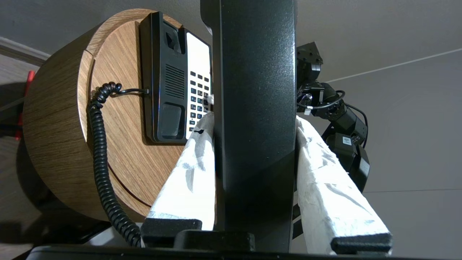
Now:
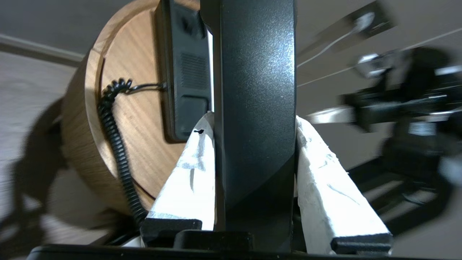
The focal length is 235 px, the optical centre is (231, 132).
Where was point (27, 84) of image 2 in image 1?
out of view
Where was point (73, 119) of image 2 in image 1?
[50, 115]
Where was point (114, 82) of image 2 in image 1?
[105, 84]
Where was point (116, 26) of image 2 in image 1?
[106, 32]
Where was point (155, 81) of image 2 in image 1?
[137, 86]
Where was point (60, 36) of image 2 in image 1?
[2, 21]
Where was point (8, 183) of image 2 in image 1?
out of view
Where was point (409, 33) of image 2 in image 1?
[333, 70]
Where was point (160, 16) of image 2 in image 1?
[145, 27]
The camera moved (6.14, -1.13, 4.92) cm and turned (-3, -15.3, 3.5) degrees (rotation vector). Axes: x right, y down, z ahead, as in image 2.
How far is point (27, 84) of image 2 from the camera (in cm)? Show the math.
Same point in image 1: out of view, so can't triangulate
Estimated depth ≈ 69.8 cm
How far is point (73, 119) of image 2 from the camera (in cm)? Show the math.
Same point in image 1: (50, 115)
Lens distortion: small
Without the rotation = (50, 115) rotated by (3, 15.3, -3.5) degrees = (133, 114)
Parallax in x = 133 - 73 = 60 px
Pixels from centre = 133 - 231 = -98 px
Depth = (focal length × move right - pixels from centre × move ahead) / parallax = (235 × 6.14 - (-98) × 4.92) / 60 = (1442.9 - (-482.16)) / 60 = 1925.06 / 60 = 32.1 cm
